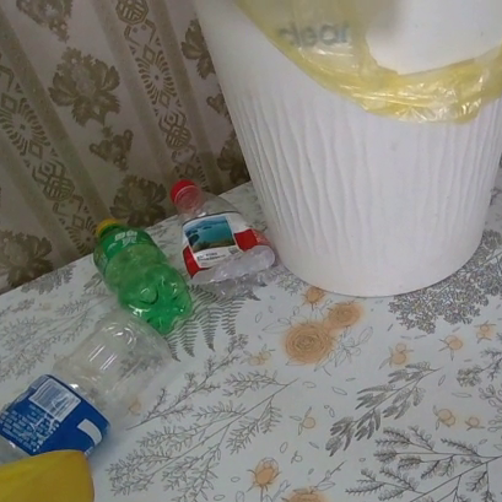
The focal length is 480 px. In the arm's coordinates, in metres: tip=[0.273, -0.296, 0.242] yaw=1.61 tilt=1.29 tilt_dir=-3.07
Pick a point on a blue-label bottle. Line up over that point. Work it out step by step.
Blue-label bottle: pixel (70, 398)
Where the gripper would land: below the picture
Error right in the picture ≈ -0.191 m
Error up in the picture ≈ 0.146 m
Picture right, in the arm's axes = (cos(yaw), sin(yaw)) = (cos(1.61), sin(1.61)) = (-0.039, 0.999)
Picture up, in the arm's axes = (-sin(yaw), cos(yaw)) = (-0.999, -0.039)
Move = error right · picture right + error up · picture up = -0.191 · (-0.039, 0.999) + 0.146 · (-0.999, -0.039) = (-0.138, -0.197) m
Goal = tip + move = (0.273, -0.296) + (-0.138, -0.197) = (0.135, -0.493) m
Length of the move = √((-0.138)² + (-0.197)²) = 0.241 m
Lined up already (within 0.02 m)? 0.241 ≥ 0.02, so no
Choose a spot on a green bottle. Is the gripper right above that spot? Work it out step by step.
Green bottle: pixel (144, 276)
Where the gripper would land: below the picture
Error right in the picture ≈ -0.173 m
Error up in the picture ≈ 0.268 m
Picture right, in the arm's axes = (cos(yaw), sin(yaw)) = (cos(1.61), sin(1.61)) = (-0.039, 0.999)
Picture up, in the arm's axes = (-sin(yaw), cos(yaw)) = (-0.999, -0.039)
Move = error right · picture right + error up · picture up = -0.173 · (-0.039, 0.999) + 0.268 · (-0.999, -0.039) = (-0.261, -0.183) m
Goal = tip + move = (0.273, -0.296) + (-0.261, -0.183) = (0.012, -0.479) m
Length of the move = √((-0.261)² + (-0.183)²) = 0.319 m
Lined up (within 0.02 m)? 0.319 ≥ 0.02, so no
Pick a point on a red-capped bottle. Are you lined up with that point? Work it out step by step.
Red-capped bottle: pixel (217, 241)
Where the gripper would land: below the picture
Error right in the picture ≈ -0.121 m
Error up in the picture ≈ 0.332 m
Picture right, in the arm's axes = (cos(yaw), sin(yaw)) = (cos(1.61), sin(1.61)) = (-0.039, 0.999)
Picture up, in the arm's axes = (-sin(yaw), cos(yaw)) = (-0.999, -0.039)
Move = error right · picture right + error up · picture up = -0.121 · (-0.039, 0.999) + 0.332 · (-0.999, -0.039) = (-0.327, -0.134) m
Goal = tip + move = (0.273, -0.296) + (-0.327, -0.134) = (-0.054, -0.430) m
Length of the move = √((-0.327)² + (-0.134)²) = 0.353 m
Lined up (within 0.02 m)? 0.353 ≥ 0.02, so no
